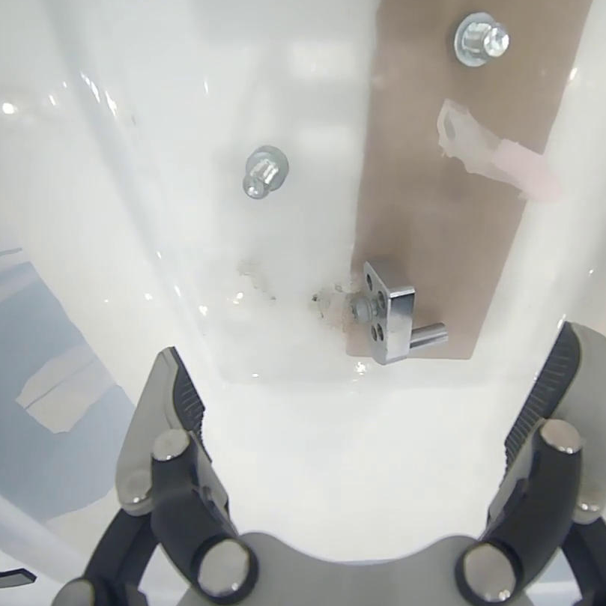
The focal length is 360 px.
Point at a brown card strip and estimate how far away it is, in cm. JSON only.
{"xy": [449, 224], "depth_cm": 13.9}
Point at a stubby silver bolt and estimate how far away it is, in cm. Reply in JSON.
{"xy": [266, 169], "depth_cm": 11.4}
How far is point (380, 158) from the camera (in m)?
0.122
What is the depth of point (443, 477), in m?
0.266
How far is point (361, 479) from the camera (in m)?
0.261
